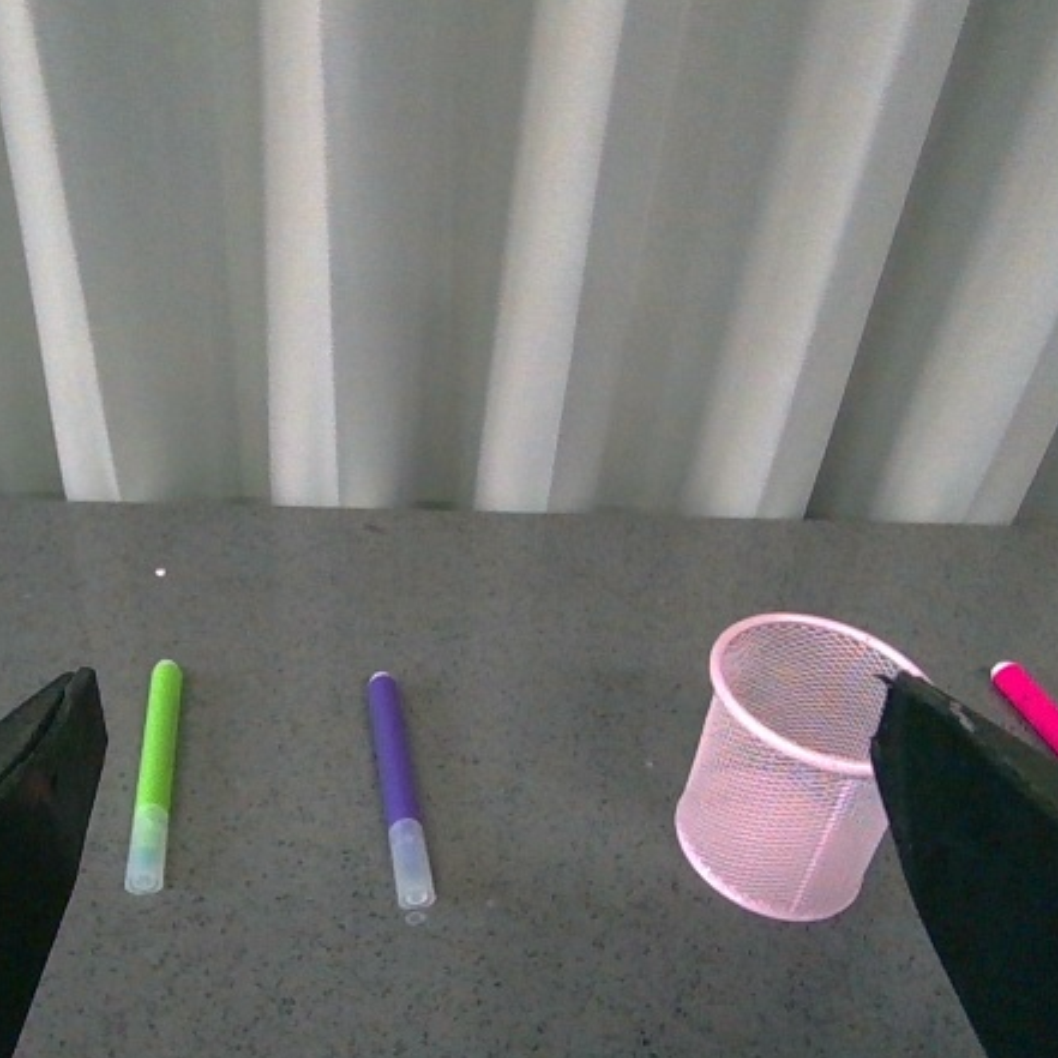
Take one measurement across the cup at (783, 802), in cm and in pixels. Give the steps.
Physical span: about 12.6 cm
Opposite edges: (760, 912), (824, 619)
Span in the image = sqrt((824 - 760)^2 + (912 - 619)^2) = 300 px
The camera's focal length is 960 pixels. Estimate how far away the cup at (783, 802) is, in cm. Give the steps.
Depth = focal length * physical span / span in the image = 960 * 12.6 / 300 = 40.3 cm
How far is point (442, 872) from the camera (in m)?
0.41
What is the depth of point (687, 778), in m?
0.47
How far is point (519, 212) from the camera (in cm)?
57.5
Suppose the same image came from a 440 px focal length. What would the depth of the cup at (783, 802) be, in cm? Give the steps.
Depth = focal length * physical span / span in the image = 440 * 12.6 / 300 = 18.5 cm
